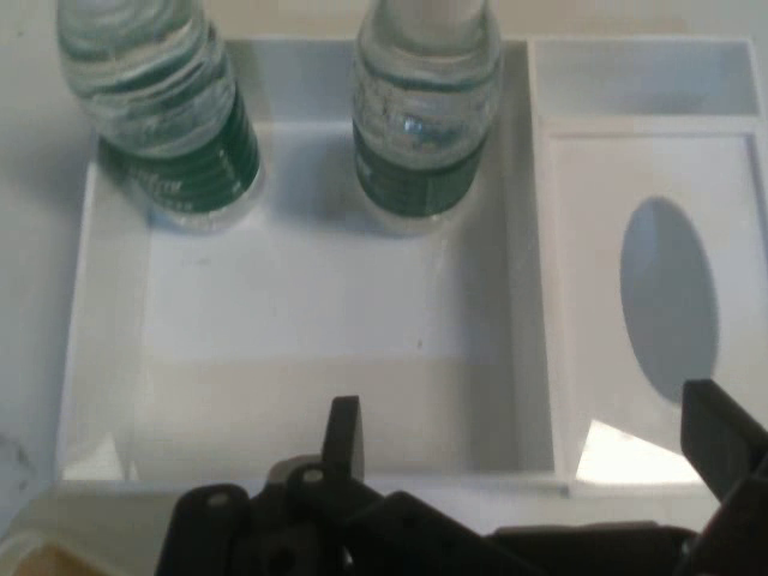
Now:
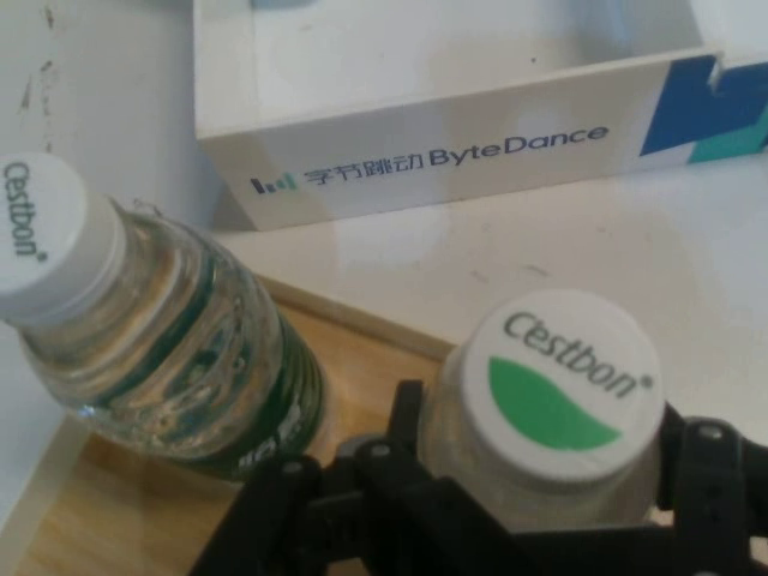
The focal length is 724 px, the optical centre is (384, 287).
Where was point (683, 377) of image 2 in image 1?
out of view
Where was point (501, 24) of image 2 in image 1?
[394, 295]
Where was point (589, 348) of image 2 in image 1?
out of view
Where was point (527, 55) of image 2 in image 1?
[413, 336]
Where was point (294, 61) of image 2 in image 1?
[185, 299]
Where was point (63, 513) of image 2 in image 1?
out of view
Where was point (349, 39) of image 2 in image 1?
[245, 282]
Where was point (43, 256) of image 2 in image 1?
out of view
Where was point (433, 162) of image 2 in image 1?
hidden
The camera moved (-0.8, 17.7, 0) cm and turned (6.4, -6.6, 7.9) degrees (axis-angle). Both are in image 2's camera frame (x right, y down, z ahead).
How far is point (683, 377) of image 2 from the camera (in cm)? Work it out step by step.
Same point in image 1: out of view, so can't triangulate
Estimated depth ≈ 30.0 cm
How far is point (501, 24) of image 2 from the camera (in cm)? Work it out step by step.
Same point in image 1: (394, 295)
Lens distortion: small
Corrected for the turn = (394, 295) rotated by (-6.4, 6.6, -7.9) degrees = (485, 369)
Parallax in y = 369 - 24 = 345 px
Pixels from centre = 369 - 287 = 82 px
Depth = (focal length * move down - pixels from centre * move ahead) / parallax = (724 * 17.7 - 82 * 0) / 345 = (12814.8 - 0) / 345 = 12814.8 / 345 = 37.1 cm
